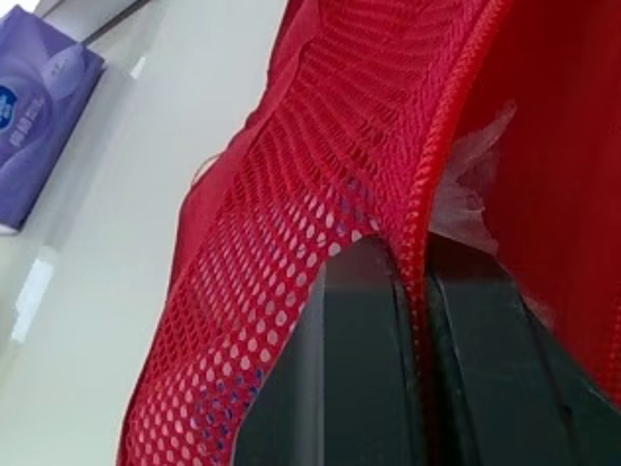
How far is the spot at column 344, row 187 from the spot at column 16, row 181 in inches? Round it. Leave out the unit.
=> 14
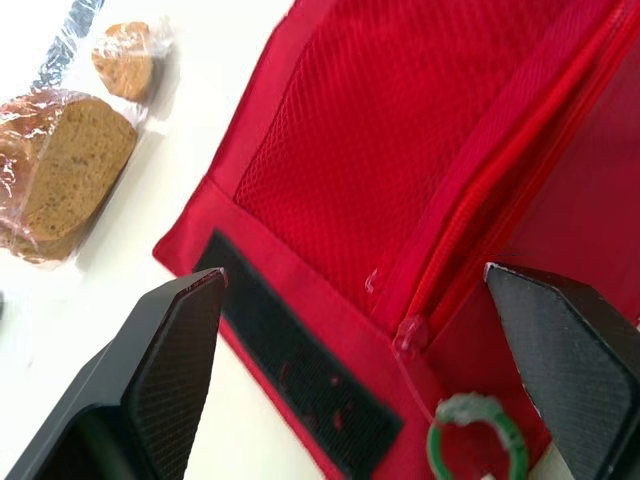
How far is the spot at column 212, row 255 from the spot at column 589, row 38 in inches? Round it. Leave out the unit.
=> 6
